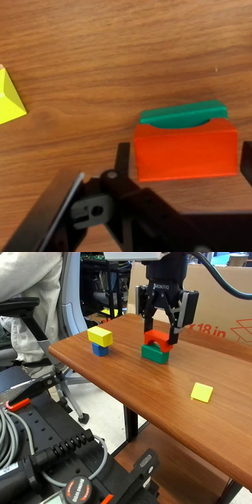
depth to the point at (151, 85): 200mm.
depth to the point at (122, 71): 201mm.
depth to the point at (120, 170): 123mm.
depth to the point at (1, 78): 204mm.
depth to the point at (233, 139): 149mm.
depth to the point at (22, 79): 212mm.
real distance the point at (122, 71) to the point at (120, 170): 100mm.
